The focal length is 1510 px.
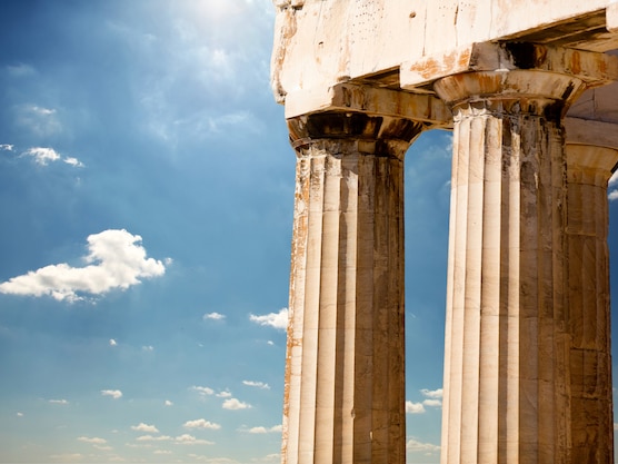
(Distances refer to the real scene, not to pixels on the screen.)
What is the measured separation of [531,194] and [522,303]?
7.32 ft

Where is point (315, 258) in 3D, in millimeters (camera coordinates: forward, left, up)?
(36031, -146, -637)

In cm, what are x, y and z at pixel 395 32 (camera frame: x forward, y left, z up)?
(3340, -191, 441)

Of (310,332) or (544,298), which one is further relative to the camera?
(310,332)

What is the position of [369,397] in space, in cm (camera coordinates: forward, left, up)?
(3522, -141, -387)

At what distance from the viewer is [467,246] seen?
101ft

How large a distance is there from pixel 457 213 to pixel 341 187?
17.9ft

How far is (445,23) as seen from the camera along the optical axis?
104 ft

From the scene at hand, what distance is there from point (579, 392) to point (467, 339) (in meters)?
8.45

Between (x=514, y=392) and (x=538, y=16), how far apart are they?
7380 millimetres

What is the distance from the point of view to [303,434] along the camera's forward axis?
35469mm

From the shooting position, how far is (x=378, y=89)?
3547 centimetres

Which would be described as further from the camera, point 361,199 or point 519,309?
point 361,199

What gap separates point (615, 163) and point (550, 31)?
10.2m

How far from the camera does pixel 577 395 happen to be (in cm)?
3795

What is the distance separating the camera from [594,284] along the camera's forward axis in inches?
1519

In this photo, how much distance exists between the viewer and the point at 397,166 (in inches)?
1439

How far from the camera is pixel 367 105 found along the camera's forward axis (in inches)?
1393

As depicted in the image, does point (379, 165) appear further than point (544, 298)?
Yes

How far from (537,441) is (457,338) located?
8.66 feet

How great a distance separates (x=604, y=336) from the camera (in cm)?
3858
